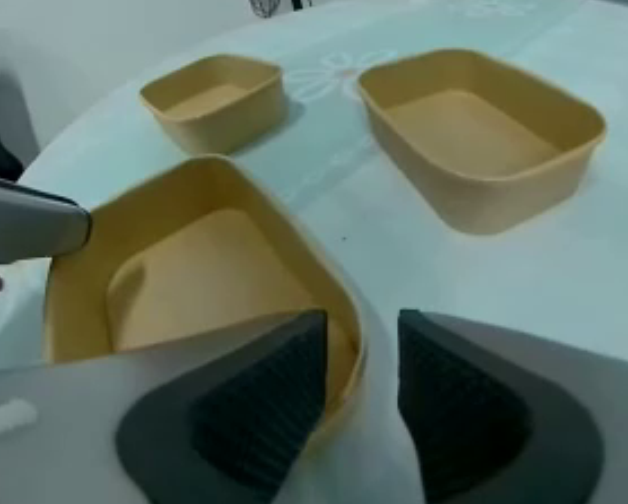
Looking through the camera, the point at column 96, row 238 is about 190 mm away.
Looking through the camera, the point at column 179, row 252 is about 198 mm away.
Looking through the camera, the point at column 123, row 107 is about 439 mm away.
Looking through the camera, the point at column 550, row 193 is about 156 mm away.
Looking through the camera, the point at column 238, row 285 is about 177 mm away.
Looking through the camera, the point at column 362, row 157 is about 244 mm away.
